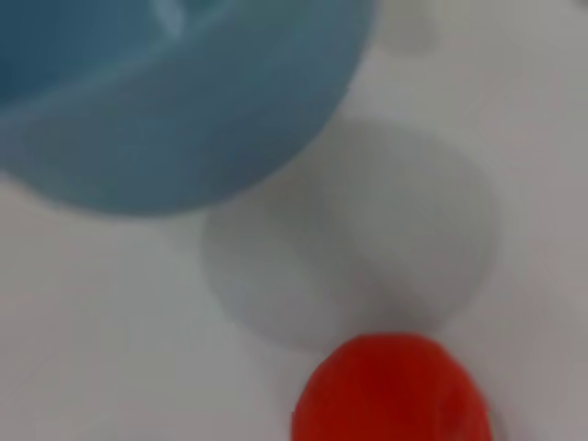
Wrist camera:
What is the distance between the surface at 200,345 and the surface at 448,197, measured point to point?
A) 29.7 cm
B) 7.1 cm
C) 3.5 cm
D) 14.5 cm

D

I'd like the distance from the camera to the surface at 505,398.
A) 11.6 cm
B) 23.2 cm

B

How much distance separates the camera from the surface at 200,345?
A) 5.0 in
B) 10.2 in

B

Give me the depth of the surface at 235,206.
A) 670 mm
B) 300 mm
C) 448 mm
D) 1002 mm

B

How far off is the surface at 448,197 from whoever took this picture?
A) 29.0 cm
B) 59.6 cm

A

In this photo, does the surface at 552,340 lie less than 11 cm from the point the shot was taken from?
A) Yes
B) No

B

